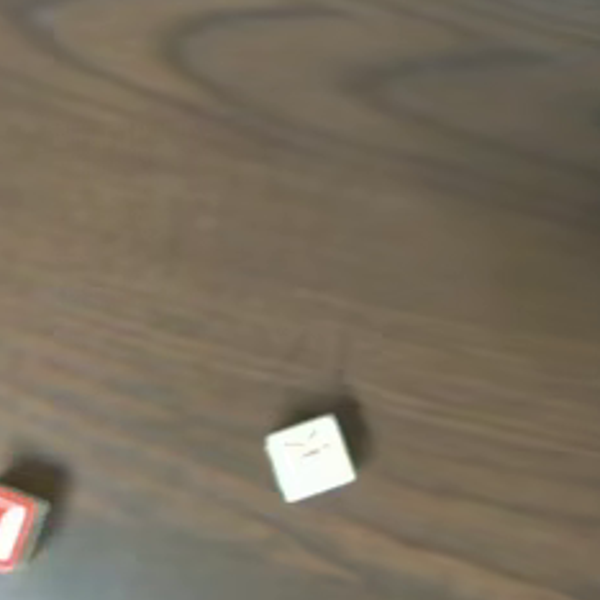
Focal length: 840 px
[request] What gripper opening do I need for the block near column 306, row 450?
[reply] 3.1 centimeters.
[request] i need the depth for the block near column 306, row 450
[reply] 36.5 centimeters.
